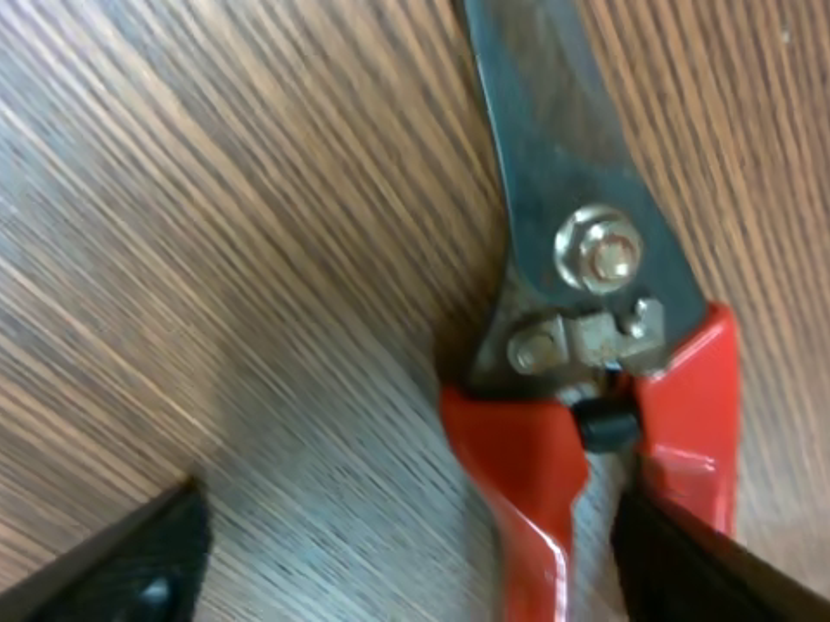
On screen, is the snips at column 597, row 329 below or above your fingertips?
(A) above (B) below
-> (A)
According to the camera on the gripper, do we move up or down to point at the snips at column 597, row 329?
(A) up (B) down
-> (A)
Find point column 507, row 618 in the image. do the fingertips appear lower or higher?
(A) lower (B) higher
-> (B)
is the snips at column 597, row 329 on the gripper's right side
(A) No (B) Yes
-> (B)
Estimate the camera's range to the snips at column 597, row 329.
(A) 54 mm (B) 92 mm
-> (B)
